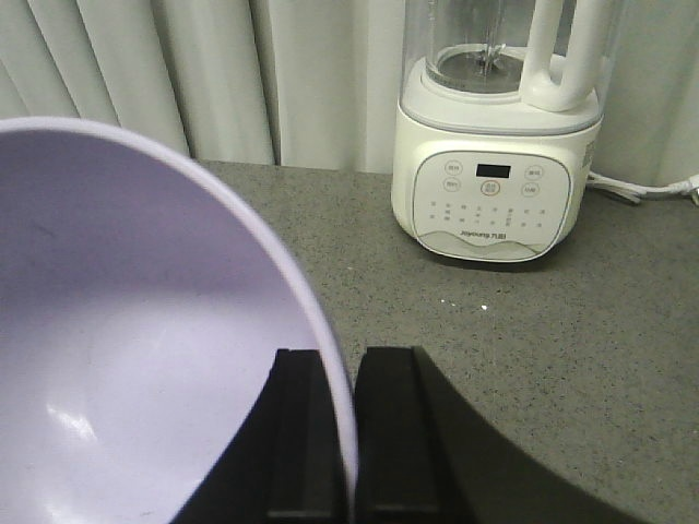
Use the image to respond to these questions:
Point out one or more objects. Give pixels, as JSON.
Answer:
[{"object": "white power cord", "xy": [643, 188]}]

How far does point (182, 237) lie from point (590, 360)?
45.5 centimetres

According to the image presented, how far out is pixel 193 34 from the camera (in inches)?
27.51

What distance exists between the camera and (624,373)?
1.599 feet

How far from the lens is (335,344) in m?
0.097

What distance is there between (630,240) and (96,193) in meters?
0.624

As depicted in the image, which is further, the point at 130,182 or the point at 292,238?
the point at 292,238

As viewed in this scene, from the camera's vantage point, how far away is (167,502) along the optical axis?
15.2cm

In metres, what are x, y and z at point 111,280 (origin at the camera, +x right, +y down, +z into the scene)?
(-0.067, 0.009, 0.153)

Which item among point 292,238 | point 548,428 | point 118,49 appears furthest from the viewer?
point 118,49

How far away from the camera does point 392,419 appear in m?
0.093

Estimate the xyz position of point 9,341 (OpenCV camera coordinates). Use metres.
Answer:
(-0.095, 0.026, 0.151)

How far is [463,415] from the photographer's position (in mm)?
88

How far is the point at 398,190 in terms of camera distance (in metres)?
0.587

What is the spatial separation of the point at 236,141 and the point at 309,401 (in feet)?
2.370

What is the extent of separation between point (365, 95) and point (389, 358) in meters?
0.631

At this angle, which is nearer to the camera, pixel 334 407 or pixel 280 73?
pixel 334 407

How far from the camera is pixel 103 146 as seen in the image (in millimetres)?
113
